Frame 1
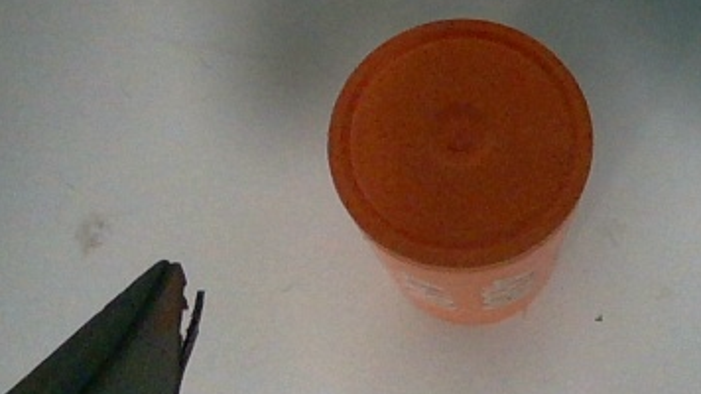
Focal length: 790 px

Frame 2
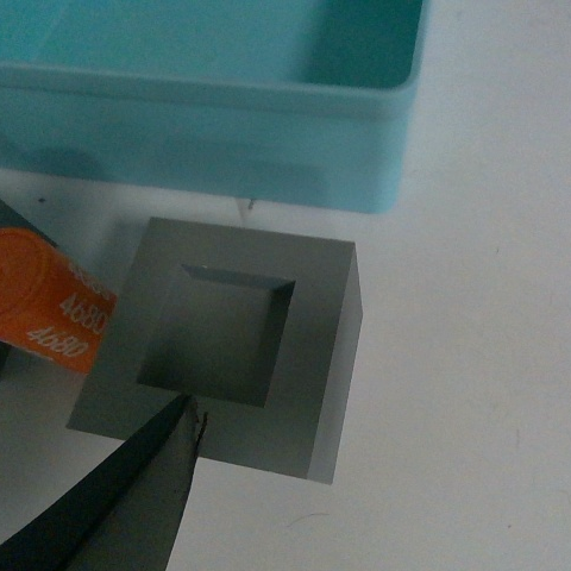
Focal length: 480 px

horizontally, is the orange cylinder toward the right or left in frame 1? right
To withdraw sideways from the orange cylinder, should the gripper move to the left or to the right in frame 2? right
